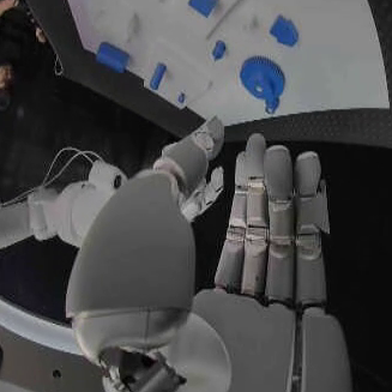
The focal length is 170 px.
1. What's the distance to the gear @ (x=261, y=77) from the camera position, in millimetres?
165
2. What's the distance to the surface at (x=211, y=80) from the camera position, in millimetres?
244
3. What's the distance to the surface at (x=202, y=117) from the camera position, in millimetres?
421
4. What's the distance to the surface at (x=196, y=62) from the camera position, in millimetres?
215
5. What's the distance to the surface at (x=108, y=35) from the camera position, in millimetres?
209
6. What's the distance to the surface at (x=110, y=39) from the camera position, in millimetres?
221
